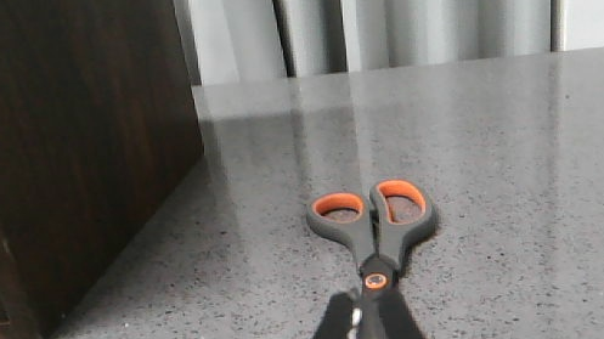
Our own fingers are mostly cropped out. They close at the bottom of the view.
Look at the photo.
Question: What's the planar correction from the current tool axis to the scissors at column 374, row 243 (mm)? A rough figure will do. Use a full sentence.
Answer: To center the scissors at column 374, row 243 on the tool axis, the gripper moves 8 millimeters to the right and 82 millimeters down.

